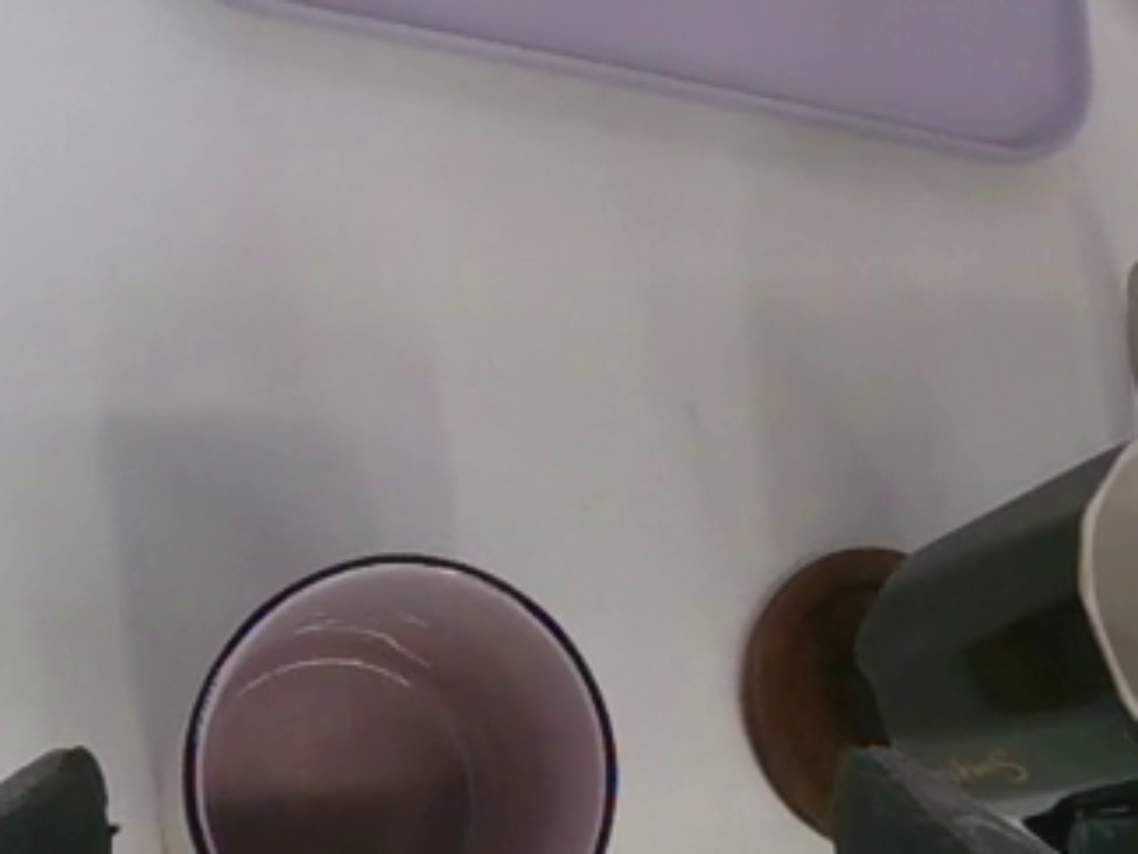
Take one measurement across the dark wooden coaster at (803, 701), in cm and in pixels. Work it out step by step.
Physical size ≈ 7.7 cm
Edge pixels: (802, 818), (827, 557)
Apparent size = sqrt((827 - 802)^2 + (818 - 557)^2) = 262 px
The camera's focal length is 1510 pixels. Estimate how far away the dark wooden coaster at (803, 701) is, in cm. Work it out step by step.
Distance from the camera = focal length * physical size / apparent size = 1510 * 7.7 / 262 = 44.4 cm
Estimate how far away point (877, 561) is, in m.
0.448
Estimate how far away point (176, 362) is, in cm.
39.7
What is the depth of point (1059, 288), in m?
0.492
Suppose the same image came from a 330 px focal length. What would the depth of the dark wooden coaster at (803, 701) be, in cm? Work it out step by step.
Distance from the camera = focal length * physical size / apparent size = 330 * 7.7 / 262 = 9.7 cm
